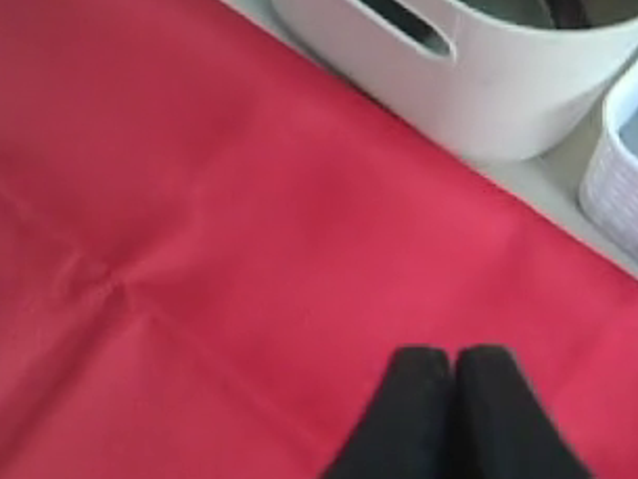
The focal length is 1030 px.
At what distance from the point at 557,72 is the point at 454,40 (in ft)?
0.115

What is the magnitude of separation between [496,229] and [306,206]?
0.079 m

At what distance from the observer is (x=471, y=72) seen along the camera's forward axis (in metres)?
0.340

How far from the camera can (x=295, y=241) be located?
423 mm

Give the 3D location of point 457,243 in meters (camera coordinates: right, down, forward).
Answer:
(0.056, 0.002, 0.421)

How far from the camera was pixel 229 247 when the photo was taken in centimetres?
42.2

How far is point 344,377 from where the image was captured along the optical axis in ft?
1.337

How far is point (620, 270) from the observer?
0.411 meters

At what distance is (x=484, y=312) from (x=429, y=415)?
31.9 cm

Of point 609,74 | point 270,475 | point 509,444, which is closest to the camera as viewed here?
point 509,444

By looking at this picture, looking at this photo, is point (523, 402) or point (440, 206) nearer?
point (523, 402)

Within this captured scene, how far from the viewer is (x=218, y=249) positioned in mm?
422

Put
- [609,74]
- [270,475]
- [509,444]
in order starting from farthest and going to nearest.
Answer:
[270,475] > [609,74] > [509,444]

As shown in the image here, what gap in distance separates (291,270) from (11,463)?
0.396 ft

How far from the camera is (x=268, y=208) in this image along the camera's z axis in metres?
0.426

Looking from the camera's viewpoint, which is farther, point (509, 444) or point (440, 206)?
point (440, 206)

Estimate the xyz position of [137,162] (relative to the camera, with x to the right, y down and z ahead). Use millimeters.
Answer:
(-74, -32, 433)

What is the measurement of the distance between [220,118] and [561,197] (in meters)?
0.148

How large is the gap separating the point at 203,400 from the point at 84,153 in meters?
0.112

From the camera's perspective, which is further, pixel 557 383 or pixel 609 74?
pixel 557 383

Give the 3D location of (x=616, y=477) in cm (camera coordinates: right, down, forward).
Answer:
(11.3, 9.0, 39.3)

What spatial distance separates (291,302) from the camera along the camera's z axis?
16.38 inches

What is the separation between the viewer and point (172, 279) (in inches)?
16.51
